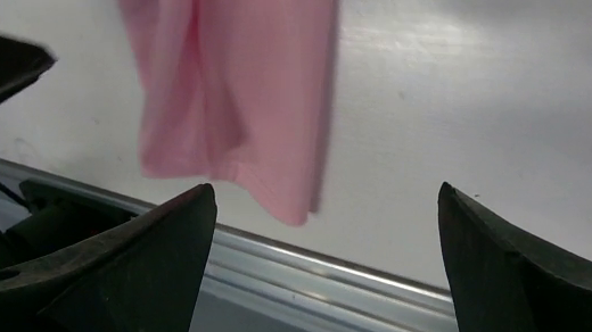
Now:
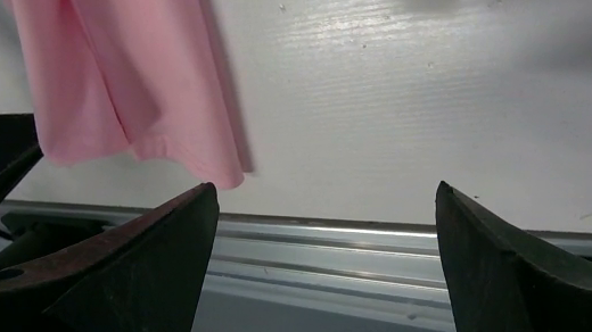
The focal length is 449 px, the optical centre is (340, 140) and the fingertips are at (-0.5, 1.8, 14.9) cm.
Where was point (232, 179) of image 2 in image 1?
[296, 215]
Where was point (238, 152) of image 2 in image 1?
[311, 189]
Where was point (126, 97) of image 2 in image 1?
[219, 121]
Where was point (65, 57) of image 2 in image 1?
[183, 80]
